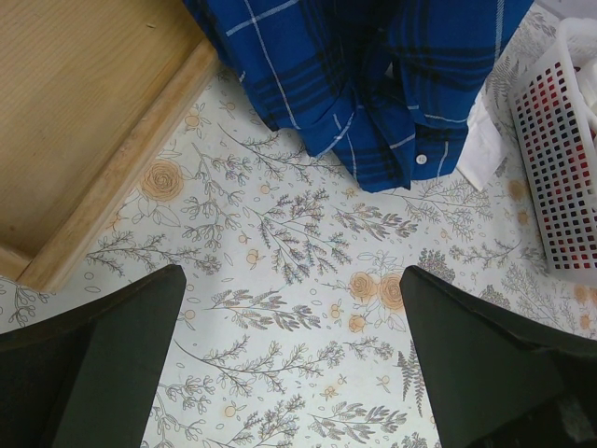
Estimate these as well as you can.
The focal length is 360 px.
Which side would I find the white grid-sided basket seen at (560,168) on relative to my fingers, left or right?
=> right
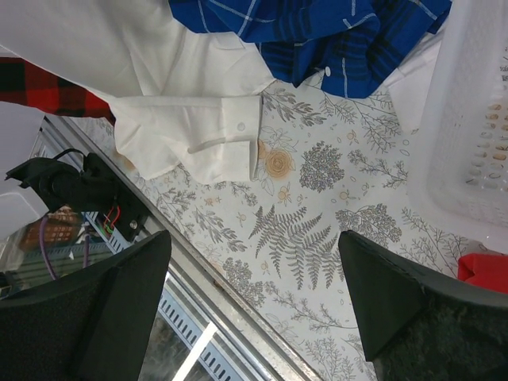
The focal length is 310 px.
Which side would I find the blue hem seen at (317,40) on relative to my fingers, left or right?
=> right
